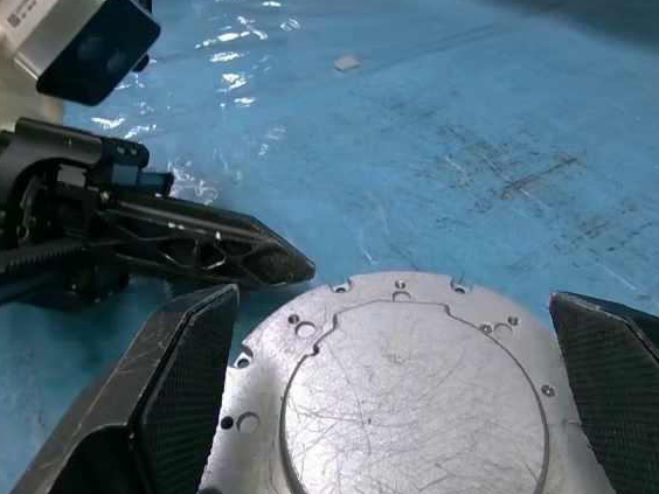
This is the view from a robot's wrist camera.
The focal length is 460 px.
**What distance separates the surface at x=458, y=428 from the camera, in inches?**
It's roughly 3.4 inches from the lens.

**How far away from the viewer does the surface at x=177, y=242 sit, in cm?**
I'd estimate 15.1 centimetres.

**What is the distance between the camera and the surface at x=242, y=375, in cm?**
10.5 centimetres or so.

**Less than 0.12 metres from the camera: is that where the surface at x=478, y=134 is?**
no

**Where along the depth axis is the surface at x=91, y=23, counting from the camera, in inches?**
I'd estimate 5.4 inches.

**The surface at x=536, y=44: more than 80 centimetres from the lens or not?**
no

